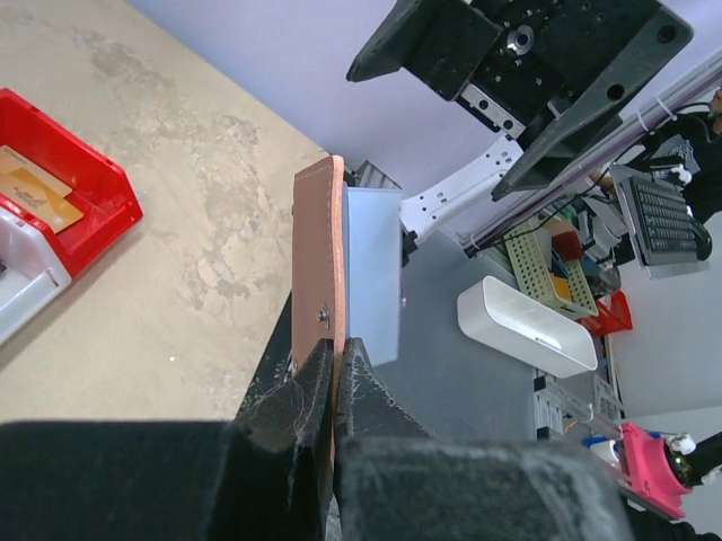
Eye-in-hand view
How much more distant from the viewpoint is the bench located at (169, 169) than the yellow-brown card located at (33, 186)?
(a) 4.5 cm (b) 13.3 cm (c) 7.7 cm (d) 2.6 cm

(b)

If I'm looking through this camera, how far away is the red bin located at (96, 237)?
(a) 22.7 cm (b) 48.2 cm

(b)

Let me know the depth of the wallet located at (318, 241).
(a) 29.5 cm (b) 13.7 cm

(b)

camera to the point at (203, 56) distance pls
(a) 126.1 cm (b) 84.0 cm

(b)

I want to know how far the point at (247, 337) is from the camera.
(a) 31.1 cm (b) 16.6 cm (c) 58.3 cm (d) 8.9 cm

(c)

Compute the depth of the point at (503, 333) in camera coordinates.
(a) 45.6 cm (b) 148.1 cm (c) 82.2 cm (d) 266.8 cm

(c)

